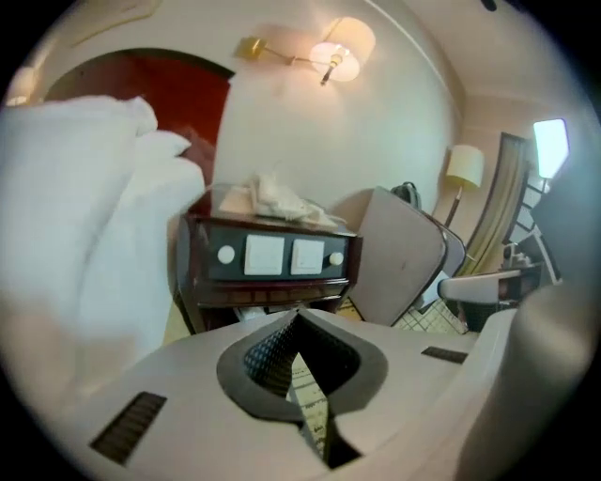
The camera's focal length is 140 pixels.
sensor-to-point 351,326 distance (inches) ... 3.0
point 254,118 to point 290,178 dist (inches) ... 13.6
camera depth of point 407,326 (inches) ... 28.9
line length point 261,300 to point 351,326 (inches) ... 12.9
